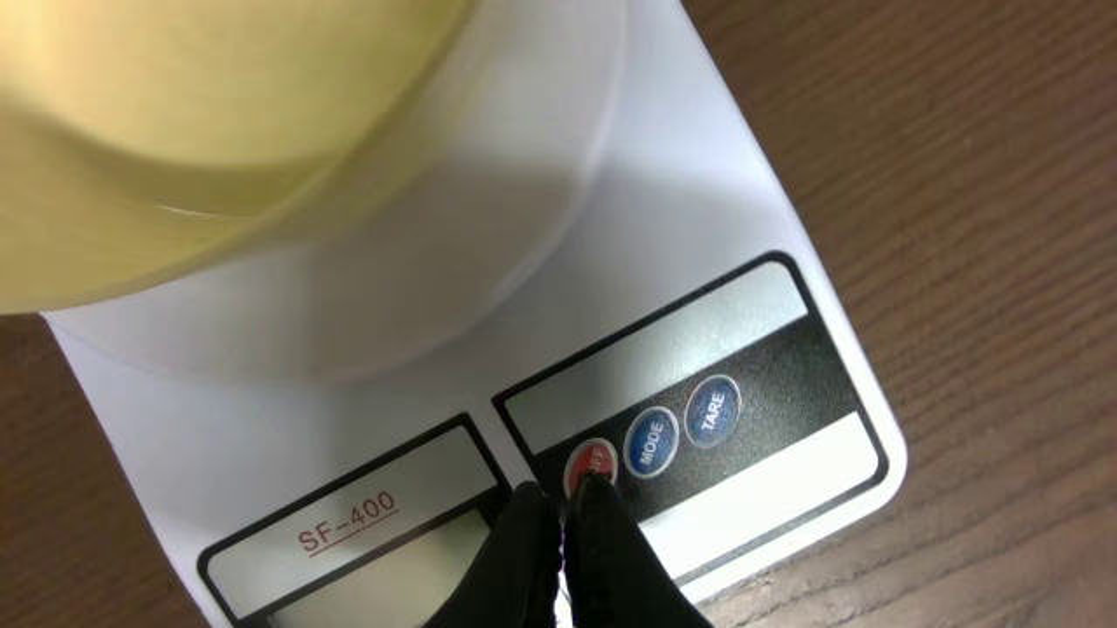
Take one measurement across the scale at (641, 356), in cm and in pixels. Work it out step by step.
Physical size ≈ 14.9 cm
Edge pixels: (158, 535), (791, 208)
Size in the image = √((791 − 158)² + (535 − 208)²) = 712 px
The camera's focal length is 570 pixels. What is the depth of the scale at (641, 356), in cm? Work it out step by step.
Depth = focal length × physical size ÷ size in the image = 570 × 14.9 ÷ 712 = 11.9 cm
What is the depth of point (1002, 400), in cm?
13.4
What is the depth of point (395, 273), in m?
0.10
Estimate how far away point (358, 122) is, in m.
0.10
